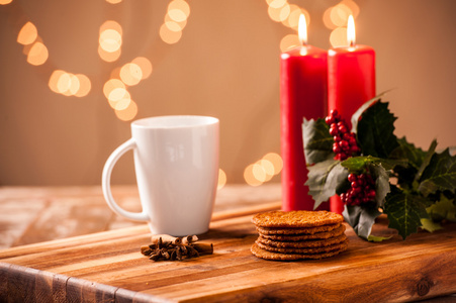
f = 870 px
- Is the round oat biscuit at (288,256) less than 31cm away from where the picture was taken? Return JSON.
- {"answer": false}
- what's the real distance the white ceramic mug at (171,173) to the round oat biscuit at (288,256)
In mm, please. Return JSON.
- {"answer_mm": 149}
